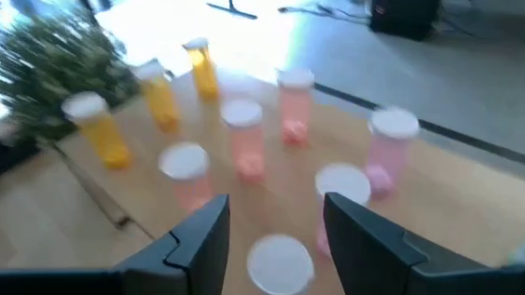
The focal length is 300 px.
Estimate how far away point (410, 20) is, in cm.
230.8
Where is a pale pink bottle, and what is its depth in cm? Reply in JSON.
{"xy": [241, 111], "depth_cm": 20.1}
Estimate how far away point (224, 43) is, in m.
2.593
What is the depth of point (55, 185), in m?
0.456
